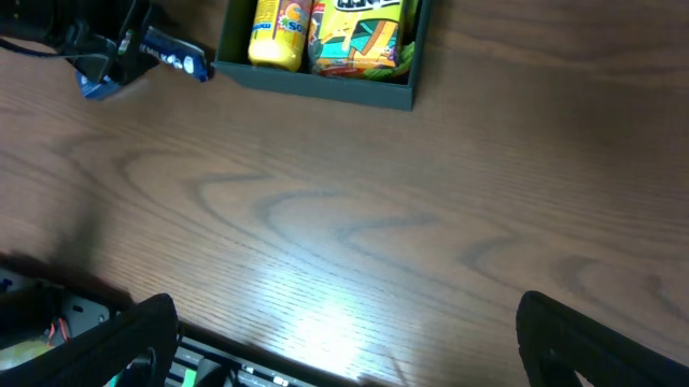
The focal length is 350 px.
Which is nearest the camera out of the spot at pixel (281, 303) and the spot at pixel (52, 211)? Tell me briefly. The spot at pixel (281, 303).
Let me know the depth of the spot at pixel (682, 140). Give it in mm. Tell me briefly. It's 339mm away.
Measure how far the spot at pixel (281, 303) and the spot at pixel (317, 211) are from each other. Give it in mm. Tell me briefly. That's roughly 116mm.
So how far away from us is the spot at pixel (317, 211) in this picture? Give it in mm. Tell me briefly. 402mm.
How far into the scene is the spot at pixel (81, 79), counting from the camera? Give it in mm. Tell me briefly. I'd estimate 436mm.
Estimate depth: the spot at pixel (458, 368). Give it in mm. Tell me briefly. I'd say 367mm.
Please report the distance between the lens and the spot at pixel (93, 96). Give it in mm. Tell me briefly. 444mm, roughly.
